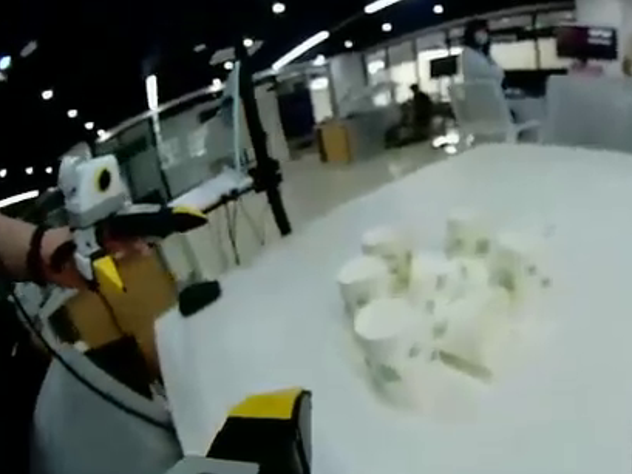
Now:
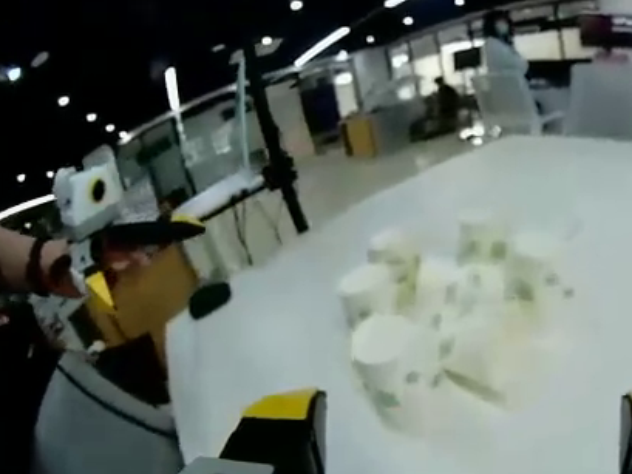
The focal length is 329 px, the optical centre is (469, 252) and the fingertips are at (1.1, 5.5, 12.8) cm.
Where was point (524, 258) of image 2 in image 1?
[508, 251]
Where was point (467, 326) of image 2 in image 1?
[458, 311]
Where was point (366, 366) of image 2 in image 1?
[370, 342]
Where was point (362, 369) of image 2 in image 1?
[365, 345]
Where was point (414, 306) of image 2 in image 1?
[408, 293]
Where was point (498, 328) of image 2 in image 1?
[485, 313]
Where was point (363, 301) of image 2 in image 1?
[362, 289]
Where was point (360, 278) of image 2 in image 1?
[358, 268]
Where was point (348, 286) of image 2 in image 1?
[347, 275]
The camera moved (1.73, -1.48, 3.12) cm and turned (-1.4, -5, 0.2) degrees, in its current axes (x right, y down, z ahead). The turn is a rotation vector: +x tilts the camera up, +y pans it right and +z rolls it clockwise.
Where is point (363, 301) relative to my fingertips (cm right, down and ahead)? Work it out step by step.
In image 1: (362, 289)
Lens distortion: small
Without the rotation = (362, 289) rotated by (1.4, 5, -0.2) degrees = (393, 280)
Shift in x = 393 - 363 = 30 px
Pixels from centre = 393 - 469 = -76 px
Depth = (focal length × move right - pixels from centre × move ahead) / shift = (329 × 1.73 - (-76) × 3.12) / 30 = (569.17 - (-237.12)) / 30 = 806.29 / 30 = 26.9 cm
Right of the camera ≈ -9.1 cm
Down from the camera ≈ 4.2 cm
From the fingertips = (right, down, depth) - fingertips = (-9.1, 4.2, 26.9) - (1.1, 5.5, 12.8) = (-10.2, -1.3, 14.1) cm
Between the fingers? no
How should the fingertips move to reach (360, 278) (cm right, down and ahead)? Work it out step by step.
In image 1: (358, 268)
Lens distortion: small
Without the rotation = (358, 268) rotated by (1.4, 5, -0.2) degrees = (389, 260)
Shift in x = 389 - 360 = 29 px
Pixels from centre = 389 - 469 = -80 px
Depth = (focal length × move right - pixels from centre × move ahead) / shift = (329 × 1.73 - (-80) × 3.12) / 29 = (569.17 - (-249.6)) / 29 = 818.77 / 29 = 28.2 cm
Right of the camera ≈ -9.7 cm
Down from the camera ≈ 2.3 cm
From the fingertips = (right, down, depth) - fingertips = (-9.7, 2.3, 28.2) - (1.1, 5.5, 12.8) = (-10.8, -3.2, 15.4) cm
Between the fingers? no
